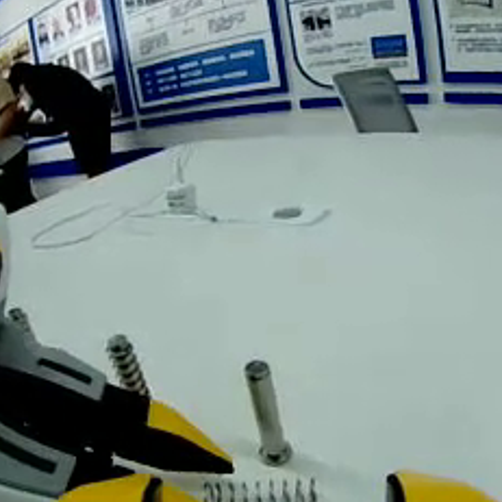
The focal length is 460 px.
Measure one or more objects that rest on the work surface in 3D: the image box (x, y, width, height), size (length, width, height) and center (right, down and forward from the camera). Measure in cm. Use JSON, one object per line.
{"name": "metal bolt", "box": [246, 361, 47, 106], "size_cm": [1.5, 0.6, 5.6], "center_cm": [0.8, 7.8, 20.3]}

